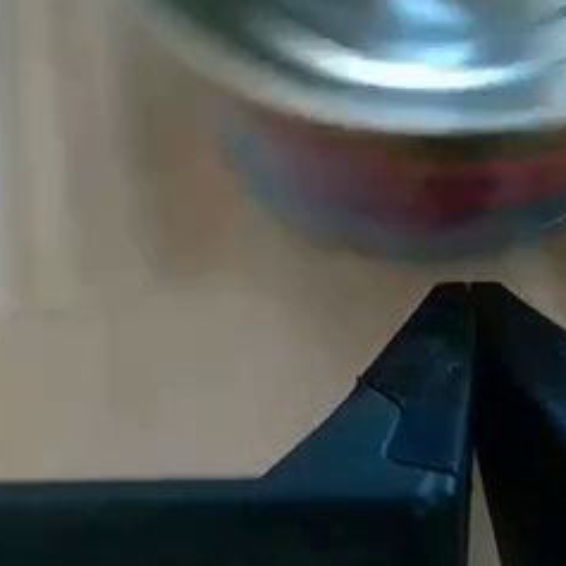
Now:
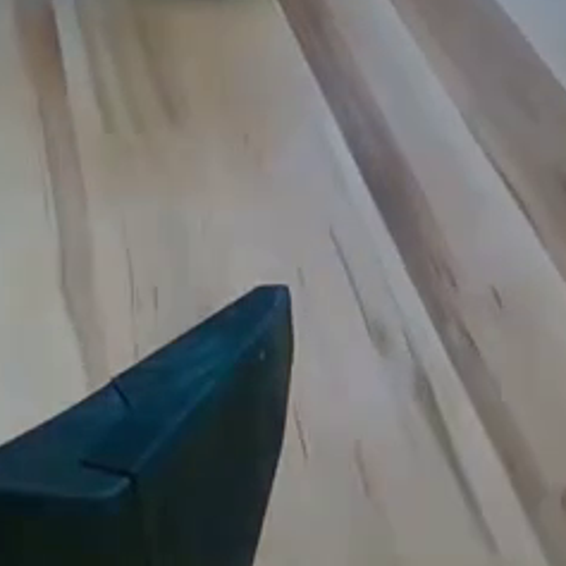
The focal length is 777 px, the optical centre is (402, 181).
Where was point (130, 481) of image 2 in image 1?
on the gripper
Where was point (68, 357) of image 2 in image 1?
out of view
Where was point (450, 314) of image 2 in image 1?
out of view
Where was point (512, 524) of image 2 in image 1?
out of view
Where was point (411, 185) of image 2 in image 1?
out of view
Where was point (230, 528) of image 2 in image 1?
on the gripper
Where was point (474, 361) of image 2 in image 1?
out of view
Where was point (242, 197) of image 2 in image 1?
hidden
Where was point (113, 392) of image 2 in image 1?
on the gripper
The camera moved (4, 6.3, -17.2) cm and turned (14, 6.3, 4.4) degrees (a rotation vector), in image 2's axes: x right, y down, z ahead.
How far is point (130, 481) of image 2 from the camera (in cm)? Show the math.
In image 1: it moves with the camera, so can't triangulate
Estimated depth ≈ 5.7 cm
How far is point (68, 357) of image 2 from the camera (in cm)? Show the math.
In image 1: out of view, so can't triangulate
Estimated depth ≈ 21.4 cm
